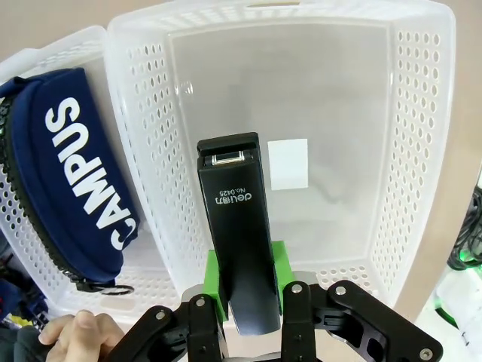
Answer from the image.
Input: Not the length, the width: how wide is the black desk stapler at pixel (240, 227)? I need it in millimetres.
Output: about 26 millimetres
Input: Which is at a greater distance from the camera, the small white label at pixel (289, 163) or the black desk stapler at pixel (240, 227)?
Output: the small white label
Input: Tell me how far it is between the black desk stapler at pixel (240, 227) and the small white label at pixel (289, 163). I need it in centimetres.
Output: about 13.7 centimetres
